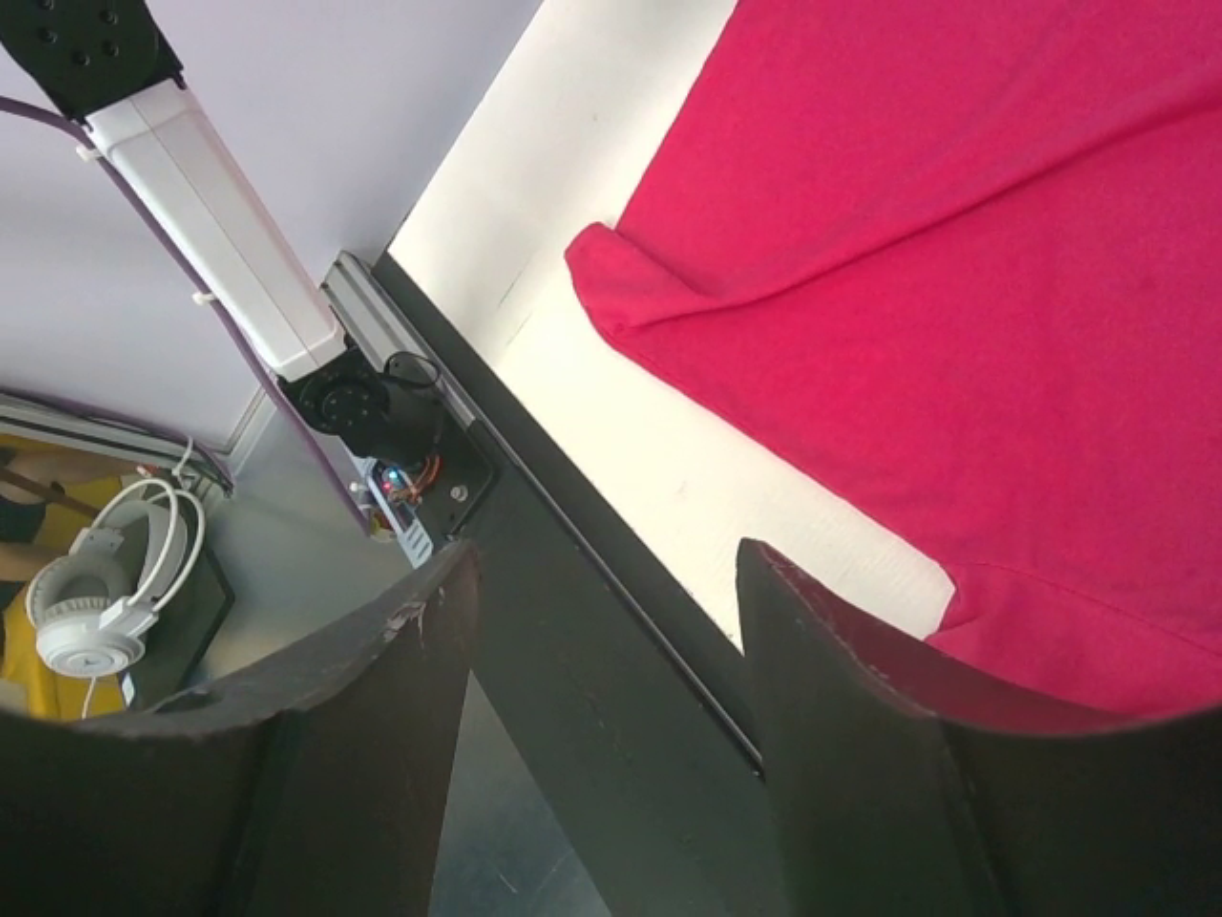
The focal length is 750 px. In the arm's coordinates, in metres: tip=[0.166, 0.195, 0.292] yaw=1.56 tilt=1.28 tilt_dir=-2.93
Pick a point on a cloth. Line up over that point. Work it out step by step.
Cloth: at (913, 243)
Spot straight below the gripper: (949, 649)
Error right in the picture ≈ 0.013 m (as if seen from straight overhead; perspective puts the point's pixel left of the landing spot)
Error up in the picture ≈ 0.227 m
Picture right, in the arm's axes = (cos(yaw), sin(yaw)) = (cos(1.56), sin(1.56)) = (0.011, 1.000)
Picture up, in the arm's axes = (-sin(yaw), cos(yaw)) = (-1.000, 0.011)
Move = error right · picture right + error up · picture up = 0.013 · (0.011, 1.000) + 0.227 · (-1.000, 0.011) = (-0.227, 0.015) m
Target = tip + move = (0.166, 0.195) + (-0.227, 0.015) = (-0.061, 0.210) m
Distance to move = √((-0.227)² + 0.015²) = 0.227 m
Lined up already (within 0.02 m)? 0.227 ≥ 0.02, so no
